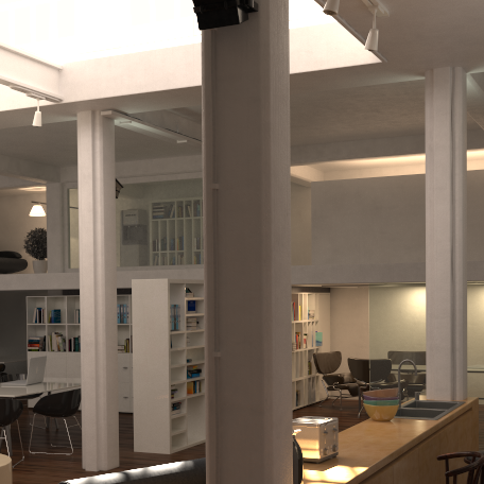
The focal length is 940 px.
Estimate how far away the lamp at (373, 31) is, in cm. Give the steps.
Edges: (375, 10), (365, 49)
Physical size ≈ 35.5 cm
Apparent size = √((375 - 365)² + (49 - 10)²) = 40 px
Distance from the camera = focal length × physical size / apparent size = 940 × 35.5 / 40 = 834.2 cm
